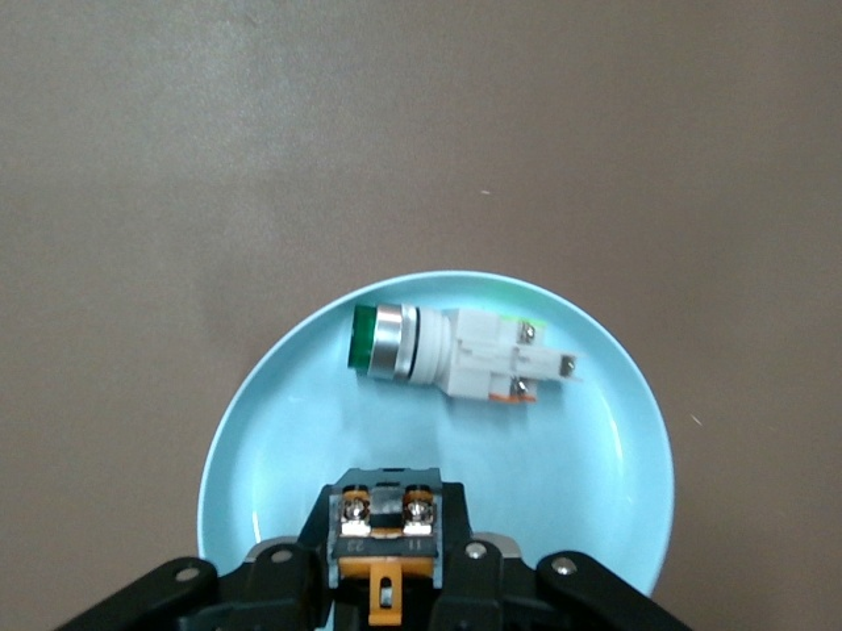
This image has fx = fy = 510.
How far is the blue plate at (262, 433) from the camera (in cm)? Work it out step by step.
Real span ≈ 17.3 cm
Edges: (224, 415), (668, 438)
Apparent span = √((668 - 224)² + (438 - 415)²) = 445 px
Depth = focal length · real span / apparent span = 510 · 17.3 / 445 = 19.8 cm
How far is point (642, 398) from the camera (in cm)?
20.7
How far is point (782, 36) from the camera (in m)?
0.23
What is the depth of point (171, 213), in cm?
18.9
